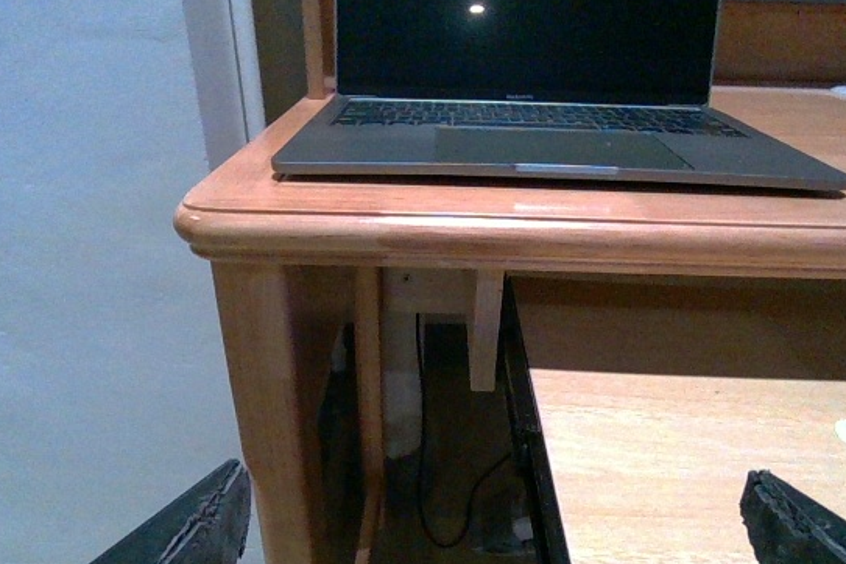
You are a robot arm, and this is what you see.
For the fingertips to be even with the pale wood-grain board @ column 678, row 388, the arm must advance 7.4 inches.
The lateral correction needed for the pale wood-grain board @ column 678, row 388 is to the right.
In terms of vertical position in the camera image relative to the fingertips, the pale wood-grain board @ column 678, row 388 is further up.
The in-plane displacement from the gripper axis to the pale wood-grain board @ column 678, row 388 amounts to 4.4 inches right and 4.0 inches down.
